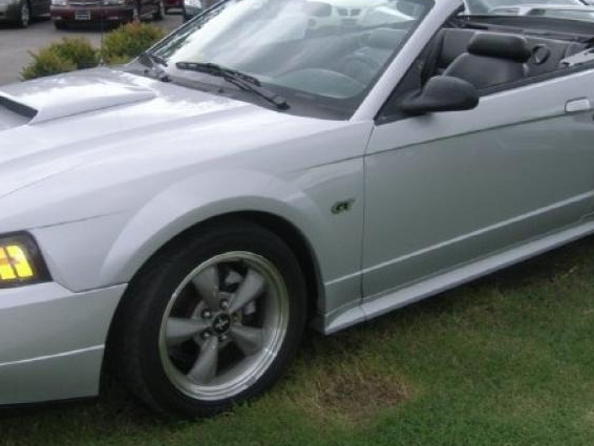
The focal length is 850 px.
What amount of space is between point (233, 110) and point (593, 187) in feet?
6.51

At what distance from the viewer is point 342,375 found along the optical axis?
3.33m

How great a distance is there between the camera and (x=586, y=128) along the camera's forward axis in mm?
4045

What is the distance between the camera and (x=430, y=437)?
294cm

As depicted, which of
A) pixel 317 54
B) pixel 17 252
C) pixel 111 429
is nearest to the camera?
pixel 17 252

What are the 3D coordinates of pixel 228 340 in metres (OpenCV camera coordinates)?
(-0.24, 0.41, 3.03)

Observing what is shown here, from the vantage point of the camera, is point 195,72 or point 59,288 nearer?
point 59,288

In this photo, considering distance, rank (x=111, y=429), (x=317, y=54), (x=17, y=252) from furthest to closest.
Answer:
(x=317, y=54) > (x=111, y=429) > (x=17, y=252)

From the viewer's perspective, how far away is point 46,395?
2.61 m

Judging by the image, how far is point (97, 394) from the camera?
2.70m

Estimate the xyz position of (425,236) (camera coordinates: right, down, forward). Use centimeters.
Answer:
(51, 5, 344)

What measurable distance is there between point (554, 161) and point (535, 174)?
0.15 m

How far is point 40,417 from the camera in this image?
9.94 feet

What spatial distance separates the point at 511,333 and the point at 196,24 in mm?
2113

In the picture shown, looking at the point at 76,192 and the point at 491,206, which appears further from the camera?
the point at 491,206

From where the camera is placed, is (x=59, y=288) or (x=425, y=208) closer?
(x=59, y=288)

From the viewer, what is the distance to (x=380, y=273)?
3328mm

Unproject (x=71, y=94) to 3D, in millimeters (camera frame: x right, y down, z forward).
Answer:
(-923, -525, 3466)

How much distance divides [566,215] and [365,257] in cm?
136

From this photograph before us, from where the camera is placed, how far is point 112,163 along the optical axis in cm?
274

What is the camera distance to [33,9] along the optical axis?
19.9m

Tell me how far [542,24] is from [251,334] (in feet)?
10.8

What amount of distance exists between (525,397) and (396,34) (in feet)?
5.04
